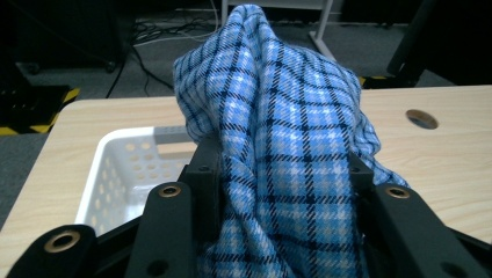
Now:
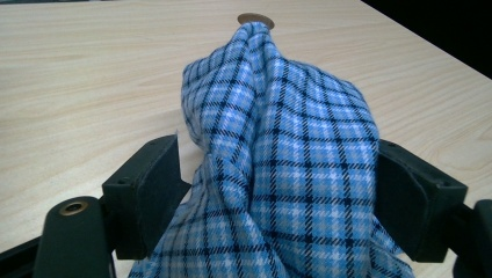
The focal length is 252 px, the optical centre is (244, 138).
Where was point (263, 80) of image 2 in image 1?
moved
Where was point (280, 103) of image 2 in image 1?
moved
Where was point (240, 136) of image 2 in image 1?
moved
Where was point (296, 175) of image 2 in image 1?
moved
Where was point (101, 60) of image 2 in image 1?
hidden
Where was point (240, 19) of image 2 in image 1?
[409, 115]
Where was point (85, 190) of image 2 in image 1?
hidden
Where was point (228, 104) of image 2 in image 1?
moved
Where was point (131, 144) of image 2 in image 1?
hidden
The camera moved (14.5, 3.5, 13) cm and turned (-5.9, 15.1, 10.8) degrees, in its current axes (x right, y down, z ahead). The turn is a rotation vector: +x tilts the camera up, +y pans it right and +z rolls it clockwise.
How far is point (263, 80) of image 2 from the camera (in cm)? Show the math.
Same point in image 1: it moved, so can't triangulate
Depth ~ 9.7 cm
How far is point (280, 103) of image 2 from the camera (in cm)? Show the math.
Same point in image 1: it moved, so can't triangulate
Depth ~ 8.9 cm
